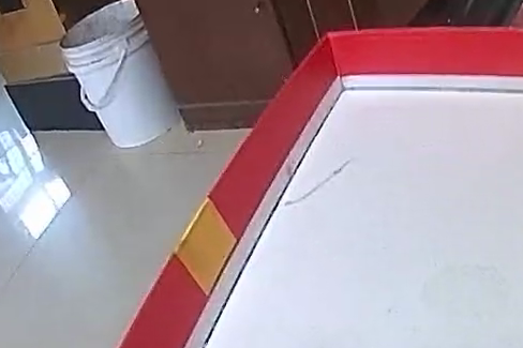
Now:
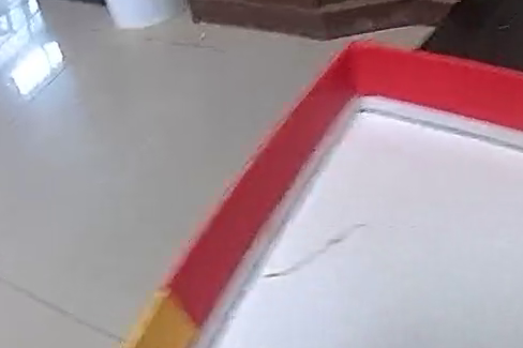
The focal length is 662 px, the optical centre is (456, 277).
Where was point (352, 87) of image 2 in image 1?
[332, 70]
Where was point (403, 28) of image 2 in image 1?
hidden
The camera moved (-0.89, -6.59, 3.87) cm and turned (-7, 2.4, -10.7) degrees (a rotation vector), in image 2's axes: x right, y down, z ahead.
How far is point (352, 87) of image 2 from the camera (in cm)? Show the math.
Match in image 1: (332, 70)
Lens distortion: too large to triangulate
Estimated depth ≈ 21.9 cm
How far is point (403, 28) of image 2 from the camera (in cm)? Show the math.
Match in image 1: hidden, so can't triangulate
Estimated depth ≈ 154.1 cm
